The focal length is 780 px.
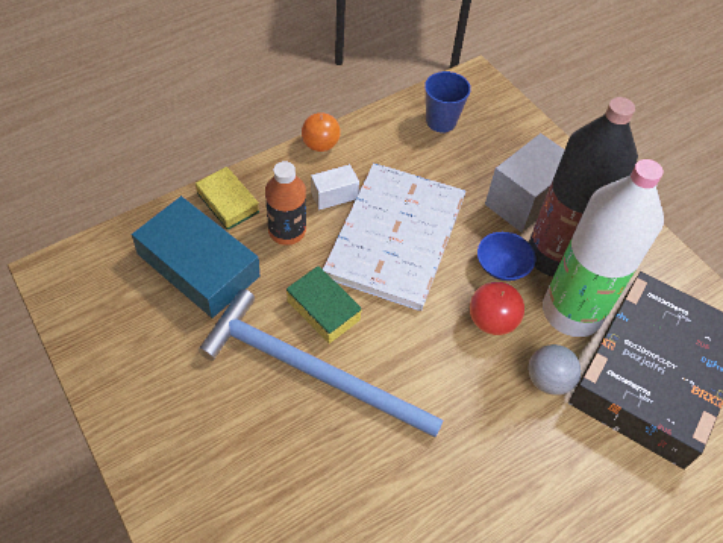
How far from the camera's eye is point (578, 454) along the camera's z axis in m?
1.03

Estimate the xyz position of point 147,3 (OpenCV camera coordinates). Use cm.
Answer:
(-76.4, -95.8, 270.2)

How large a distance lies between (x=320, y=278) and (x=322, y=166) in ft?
0.81

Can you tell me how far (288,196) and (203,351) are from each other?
247 mm

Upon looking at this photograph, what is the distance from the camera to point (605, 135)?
967 millimetres

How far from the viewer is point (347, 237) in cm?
118.0

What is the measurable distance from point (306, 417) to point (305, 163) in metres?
0.45

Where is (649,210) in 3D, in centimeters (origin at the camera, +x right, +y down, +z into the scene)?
(33.0, -7.2, 91.8)

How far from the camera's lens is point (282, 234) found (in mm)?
1166

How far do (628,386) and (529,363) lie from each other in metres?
0.12

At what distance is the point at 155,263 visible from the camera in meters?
1.13

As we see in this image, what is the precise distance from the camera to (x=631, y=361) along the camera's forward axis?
3.430 feet

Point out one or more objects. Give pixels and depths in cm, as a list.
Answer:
- hammer (309, 364): 105.4 cm
- ball (553, 369): 102.9 cm
- box (525, 182): 116.5 cm
- sponge (228, 197): 119.9 cm

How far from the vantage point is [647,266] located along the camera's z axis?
47.38 inches

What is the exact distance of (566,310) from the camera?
108.9 cm
